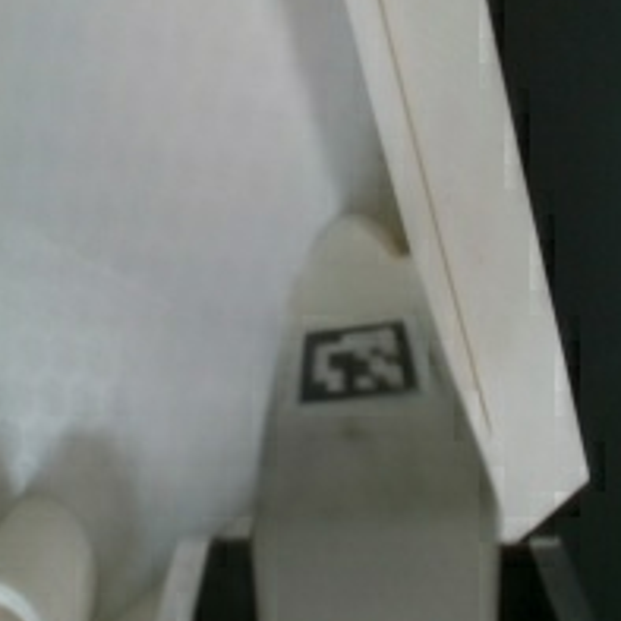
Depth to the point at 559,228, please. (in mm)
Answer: 146 mm
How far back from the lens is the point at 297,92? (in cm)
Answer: 14.1 cm
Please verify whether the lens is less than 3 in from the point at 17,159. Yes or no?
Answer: No
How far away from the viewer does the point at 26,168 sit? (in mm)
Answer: 148 mm
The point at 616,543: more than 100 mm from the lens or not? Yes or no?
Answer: Yes
